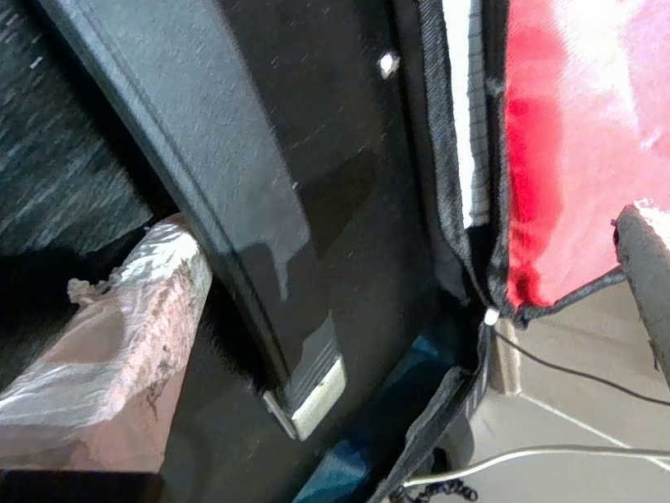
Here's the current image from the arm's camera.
camera range to the spot at column 355, row 29: 15 cm.
estimated depth of the case @ column 231, row 159: 12 cm.
the spot at column 4, row 436 distance to camera: 7 cm.
the spot at column 355, row 29 to the case @ column 231, row 159 straight line: 6 cm.
shallower of the spot at column 464, row 338 and the spot at column 169, row 39: The spot at column 169, row 39.
how much farther the spot at column 648, row 448 is than the spot at column 282, row 69: 49 cm.
the spot at column 4, row 436 to the spot at column 282, row 69 straight line: 10 cm.
